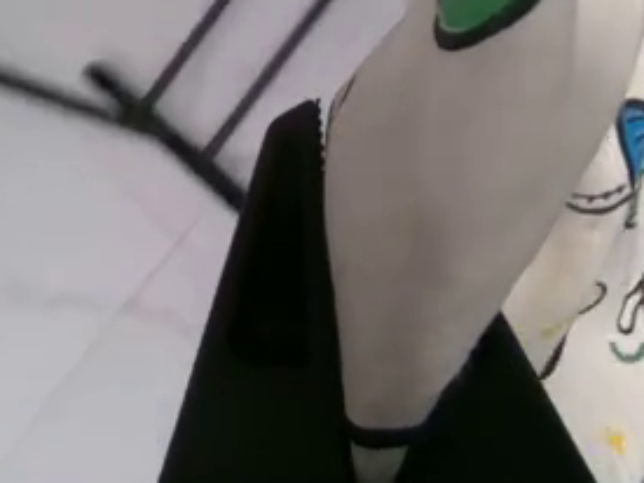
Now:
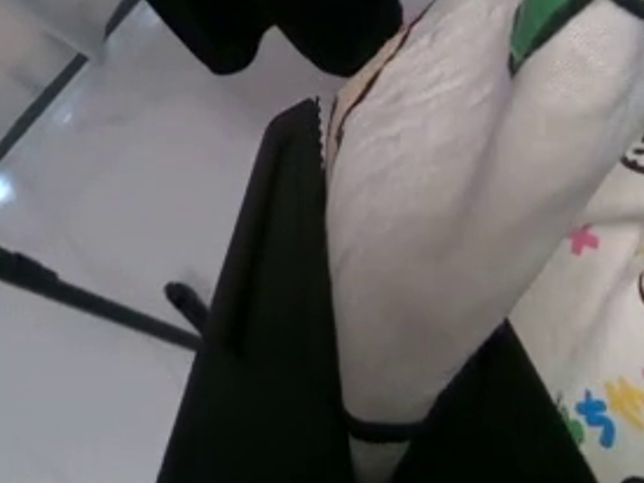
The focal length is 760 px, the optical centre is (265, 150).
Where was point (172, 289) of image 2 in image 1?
[95, 68]
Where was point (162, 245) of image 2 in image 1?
[81, 30]
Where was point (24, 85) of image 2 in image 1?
out of view
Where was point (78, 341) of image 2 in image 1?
out of view
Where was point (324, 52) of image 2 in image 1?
out of view
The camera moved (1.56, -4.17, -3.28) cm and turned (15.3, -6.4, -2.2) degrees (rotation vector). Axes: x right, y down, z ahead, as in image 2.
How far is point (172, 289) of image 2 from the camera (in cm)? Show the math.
Match in image 1: (95, 68)
Lens distortion: small
Without the rotation = (95, 68) rotated by (-15.3, 6.4, 2.2) degrees = (181, 267)
Parallax in y = 267 - 289 = -22 px
Pixels from centre = 267 - 150 = 117 px
Depth = (focal length · move down - pixels from centre · move ahead) / parallax = (760 · (-4.17) - 117 · (-3.28)) / (-22) = (-3169.2 - (-383.76)) / (-22) = -2785.44 / (-22) = 126.6 cm
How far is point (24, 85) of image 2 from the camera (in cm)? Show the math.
Match in image 1: out of view, so can't triangulate
Depth ≈ 163.5 cm
